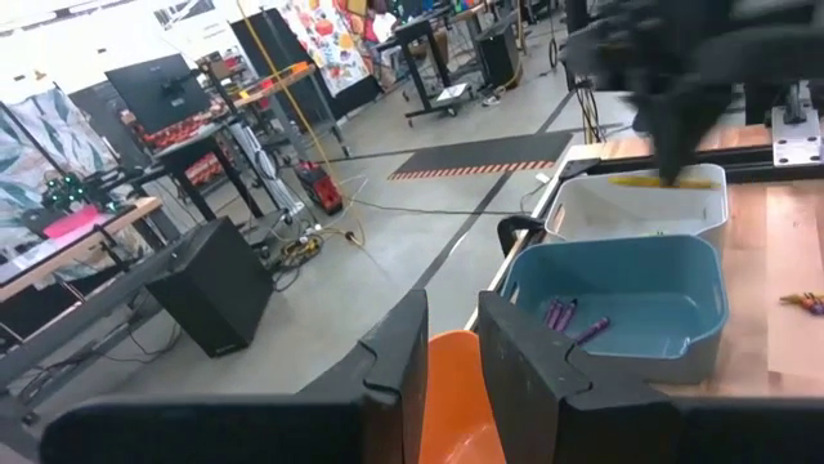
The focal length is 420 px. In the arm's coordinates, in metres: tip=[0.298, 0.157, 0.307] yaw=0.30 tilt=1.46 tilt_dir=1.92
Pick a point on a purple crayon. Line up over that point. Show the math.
Purple crayon: at (601, 324)
Going straight down, the gripper lands: below the image
Gap right in the image ≈ 0.097 m
Gap up in the image ≈ 0.283 m
Image right, in the arm's axes = (cos(yaw), sin(yaw)) = (cos(0.30), sin(0.30)) = (0.955, 0.296)
Image up, in the arm's axes = (-sin(yaw), cos(yaw)) = (-0.296, 0.955)
Move = gap right * image right + gap up * image up = 0.097 * (0.955, 0.296) + 0.283 * (-0.296, 0.955) = (0.009, 0.299) m
Goal = tip + move = (0.298, 0.157) + (0.009, 0.299) = (0.307, 0.456) m
Length of the move = sqrt(0.009^2 + 0.299^2) = 0.299 m
Already lined up (within 0.02 m)? 0.299 >= 0.02, so no
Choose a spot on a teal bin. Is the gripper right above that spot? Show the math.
Teal bin: at (645, 281)
Going straight down, the gripper lands: below the image
Gap right in the image ≈ 0.160 m
Gap up in the image ≈ 0.311 m
Image right, in the arm's axes = (cos(yaw), sin(yaw)) = (cos(0.30), sin(0.30)) = (0.955, 0.296)
Image up, in the arm's axes = (-sin(yaw), cos(yaw)) = (-0.296, 0.955)
Move = gap right * image right + gap up * image up = 0.160 * (0.955, 0.296) + 0.311 * (-0.296, 0.955) = (0.061, 0.344) m
Goal = tip + move = (0.298, 0.157) + (0.061, 0.344) = (0.359, 0.501) m
Length of the move = sqrt(0.061^2 + 0.344^2) = 0.349 m
Lined up (within 0.02 m)? 0.349 >= 0.02, so no
